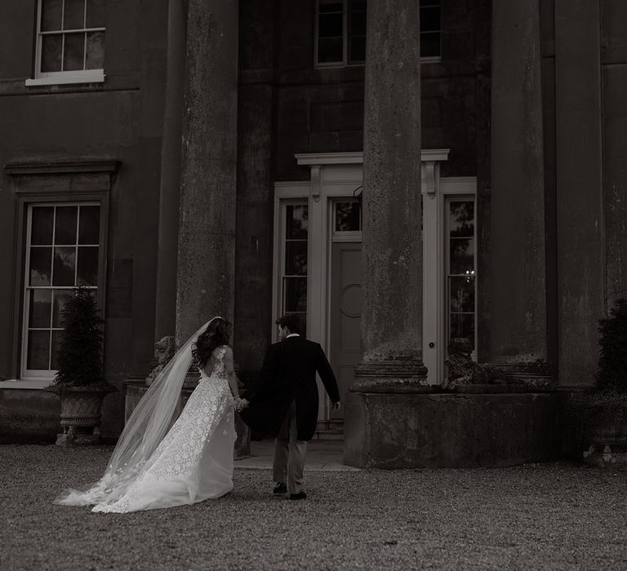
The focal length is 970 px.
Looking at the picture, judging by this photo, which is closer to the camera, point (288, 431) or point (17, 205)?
point (288, 431)

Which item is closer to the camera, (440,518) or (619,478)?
(440,518)

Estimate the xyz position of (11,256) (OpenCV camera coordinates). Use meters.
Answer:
(-4.56, -0.44, 14.59)

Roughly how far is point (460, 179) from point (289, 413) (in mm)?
6346

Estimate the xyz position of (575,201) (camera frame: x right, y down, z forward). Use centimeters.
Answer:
(339, -108, 1248)

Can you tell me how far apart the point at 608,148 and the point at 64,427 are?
8273 millimetres

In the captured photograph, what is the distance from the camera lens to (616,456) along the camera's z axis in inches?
436

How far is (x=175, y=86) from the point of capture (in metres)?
13.1

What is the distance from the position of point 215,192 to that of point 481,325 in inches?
172

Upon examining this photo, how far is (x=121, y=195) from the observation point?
14273 millimetres

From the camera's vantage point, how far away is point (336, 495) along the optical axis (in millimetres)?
8531

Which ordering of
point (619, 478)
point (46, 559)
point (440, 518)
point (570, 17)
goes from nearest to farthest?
point (46, 559), point (440, 518), point (619, 478), point (570, 17)

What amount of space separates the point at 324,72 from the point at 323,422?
16.9 ft

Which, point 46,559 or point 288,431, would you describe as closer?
point 46,559

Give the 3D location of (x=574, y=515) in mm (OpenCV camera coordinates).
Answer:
(2070, 1830, 7672)

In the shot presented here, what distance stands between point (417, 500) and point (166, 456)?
7.17 feet

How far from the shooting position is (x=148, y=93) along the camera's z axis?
1408 cm

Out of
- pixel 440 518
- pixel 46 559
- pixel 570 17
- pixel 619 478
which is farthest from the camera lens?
pixel 570 17

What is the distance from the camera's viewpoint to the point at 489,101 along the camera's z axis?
13.7 metres

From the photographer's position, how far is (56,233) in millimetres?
14688

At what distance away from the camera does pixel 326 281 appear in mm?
14211

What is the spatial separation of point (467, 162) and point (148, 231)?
4.66 metres

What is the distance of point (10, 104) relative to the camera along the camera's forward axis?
14.9 m
